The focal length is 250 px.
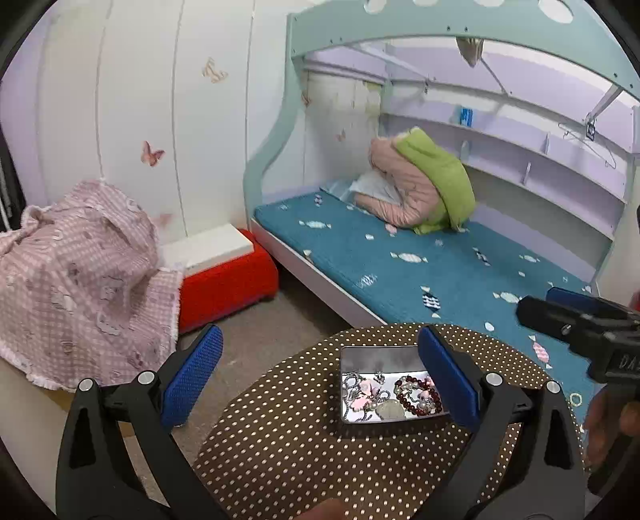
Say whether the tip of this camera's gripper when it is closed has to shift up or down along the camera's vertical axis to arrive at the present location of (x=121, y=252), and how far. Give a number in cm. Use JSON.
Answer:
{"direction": "up", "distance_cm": 5.3}

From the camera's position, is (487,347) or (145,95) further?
(145,95)

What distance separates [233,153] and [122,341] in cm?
106.6

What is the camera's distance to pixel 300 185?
5.148 feet

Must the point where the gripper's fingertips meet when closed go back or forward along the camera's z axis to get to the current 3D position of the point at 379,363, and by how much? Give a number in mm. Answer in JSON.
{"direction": "forward", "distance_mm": 154}

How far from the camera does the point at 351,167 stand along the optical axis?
69.96 inches

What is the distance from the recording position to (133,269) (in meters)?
0.681

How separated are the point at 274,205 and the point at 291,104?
62.8 cm

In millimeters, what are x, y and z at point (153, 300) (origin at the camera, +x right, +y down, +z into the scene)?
(-716, 184, 862)

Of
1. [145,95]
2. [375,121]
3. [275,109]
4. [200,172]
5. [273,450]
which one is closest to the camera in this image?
[273,450]

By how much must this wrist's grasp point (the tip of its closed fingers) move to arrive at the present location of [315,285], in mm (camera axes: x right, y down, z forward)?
(-19, 85, 926)

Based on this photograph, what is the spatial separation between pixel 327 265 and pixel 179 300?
0.671 m

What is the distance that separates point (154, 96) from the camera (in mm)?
758

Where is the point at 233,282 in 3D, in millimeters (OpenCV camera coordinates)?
(-423, 122, 1145)

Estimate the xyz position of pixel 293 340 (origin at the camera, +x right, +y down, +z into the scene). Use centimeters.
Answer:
(-13.4, 41.2, 117.4)

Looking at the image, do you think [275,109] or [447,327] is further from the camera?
[275,109]

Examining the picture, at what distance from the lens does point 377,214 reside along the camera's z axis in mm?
1373

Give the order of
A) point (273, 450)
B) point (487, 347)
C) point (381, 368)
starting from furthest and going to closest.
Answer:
1. point (487, 347)
2. point (381, 368)
3. point (273, 450)

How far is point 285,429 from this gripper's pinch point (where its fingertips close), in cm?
20.0

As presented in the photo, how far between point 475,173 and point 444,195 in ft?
1.631

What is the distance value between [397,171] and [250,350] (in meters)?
1.207

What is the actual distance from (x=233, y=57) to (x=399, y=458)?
1.530 meters

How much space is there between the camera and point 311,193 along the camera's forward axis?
1.636 meters

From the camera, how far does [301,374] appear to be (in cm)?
30.1

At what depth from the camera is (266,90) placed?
1103 mm

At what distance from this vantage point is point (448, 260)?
105.8cm

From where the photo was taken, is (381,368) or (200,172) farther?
(200,172)
